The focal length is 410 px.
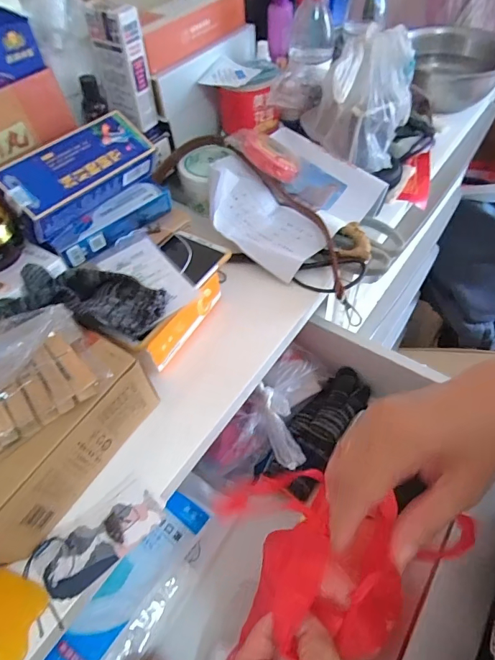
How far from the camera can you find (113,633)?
370 millimetres

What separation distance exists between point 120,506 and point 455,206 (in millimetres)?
939

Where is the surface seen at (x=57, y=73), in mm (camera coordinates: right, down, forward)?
(-211, -285, 469)

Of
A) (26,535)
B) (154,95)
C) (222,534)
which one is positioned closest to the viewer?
(26,535)

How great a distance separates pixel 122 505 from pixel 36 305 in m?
0.190

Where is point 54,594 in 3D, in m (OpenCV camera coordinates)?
(-0.146, 0.201, 0.305)

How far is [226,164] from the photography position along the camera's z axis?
0.534 metres

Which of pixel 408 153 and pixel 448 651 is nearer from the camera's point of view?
pixel 448 651

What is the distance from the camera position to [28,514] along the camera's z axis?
0.974ft

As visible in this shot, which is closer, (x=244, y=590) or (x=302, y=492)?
(x=244, y=590)

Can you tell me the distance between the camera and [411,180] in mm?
593

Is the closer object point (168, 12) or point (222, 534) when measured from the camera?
point (222, 534)

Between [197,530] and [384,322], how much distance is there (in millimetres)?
777

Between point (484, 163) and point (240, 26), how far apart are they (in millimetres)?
1131

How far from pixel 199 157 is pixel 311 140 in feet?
0.520

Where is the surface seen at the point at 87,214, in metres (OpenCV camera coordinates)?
(-0.169, -0.121, 0.438)

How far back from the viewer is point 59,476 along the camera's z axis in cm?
31.4

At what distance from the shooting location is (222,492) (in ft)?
1.574

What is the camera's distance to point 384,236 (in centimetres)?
53.6

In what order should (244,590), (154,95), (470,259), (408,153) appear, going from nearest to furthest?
(244,590), (154,95), (408,153), (470,259)

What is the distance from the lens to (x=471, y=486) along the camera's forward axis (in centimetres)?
21.3

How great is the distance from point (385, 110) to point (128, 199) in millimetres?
321

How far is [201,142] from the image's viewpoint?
55.5 cm
